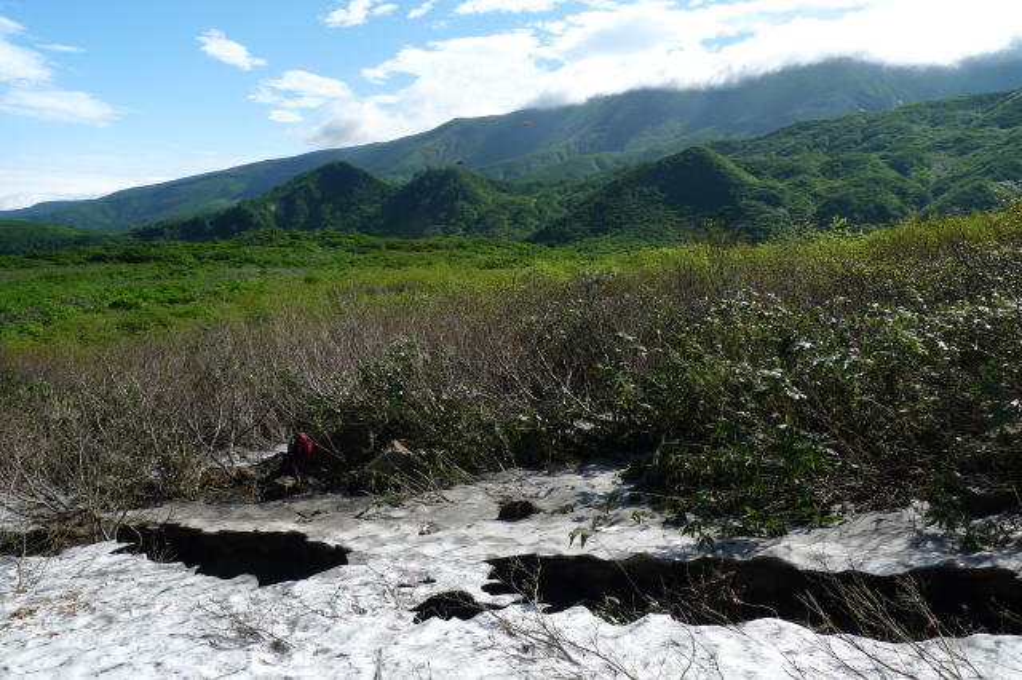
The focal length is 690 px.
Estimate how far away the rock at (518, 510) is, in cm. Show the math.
Edge pixels: (497, 512), (539, 510)
Physical span ~ 33.4 cm
Apparent span = sqrt((539 - 497)**2 + (512 - 510)**2) = 42 px
Depth = focal length * physical span / apparent span = 690 * 33.4 / 42 = 548.7 cm
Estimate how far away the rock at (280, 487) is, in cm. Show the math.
Edge pixels: (260, 491), (299, 484)
Physical span ~ 39.8 cm
Apparent span = sqrt((299 - 260)**2 + (491 - 484)**2) = 40 px
Depth = focal length * physical span / apparent span = 690 * 39.8 / 40 = 686.5 cm
